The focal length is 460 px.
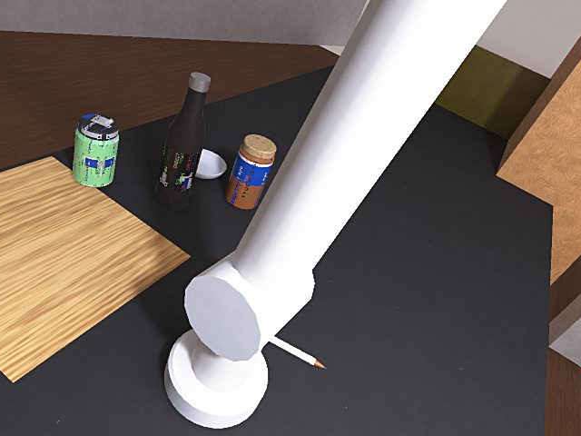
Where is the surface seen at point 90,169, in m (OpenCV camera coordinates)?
(-0.323, -0.078, 0.716)

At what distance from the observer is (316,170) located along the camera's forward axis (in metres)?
0.330

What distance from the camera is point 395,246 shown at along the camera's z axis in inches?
36.57

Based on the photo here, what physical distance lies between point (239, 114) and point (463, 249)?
2.042ft

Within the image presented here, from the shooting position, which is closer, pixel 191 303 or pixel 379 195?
pixel 191 303

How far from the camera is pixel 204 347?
479 millimetres

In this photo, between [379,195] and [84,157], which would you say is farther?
[379,195]

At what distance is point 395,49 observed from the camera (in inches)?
10.77

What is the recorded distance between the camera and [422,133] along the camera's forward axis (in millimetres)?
1521

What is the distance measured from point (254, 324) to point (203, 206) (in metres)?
0.445

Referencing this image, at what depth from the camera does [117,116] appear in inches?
92.92

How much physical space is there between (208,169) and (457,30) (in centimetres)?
69.0

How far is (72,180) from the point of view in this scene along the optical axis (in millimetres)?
741

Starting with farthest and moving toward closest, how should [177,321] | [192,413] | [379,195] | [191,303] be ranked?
[379,195], [177,321], [192,413], [191,303]

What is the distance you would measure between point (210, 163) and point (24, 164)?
33.7 centimetres

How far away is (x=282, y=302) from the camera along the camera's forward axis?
427mm

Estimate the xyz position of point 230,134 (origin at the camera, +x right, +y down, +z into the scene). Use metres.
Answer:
(-0.142, -0.194, 1.059)
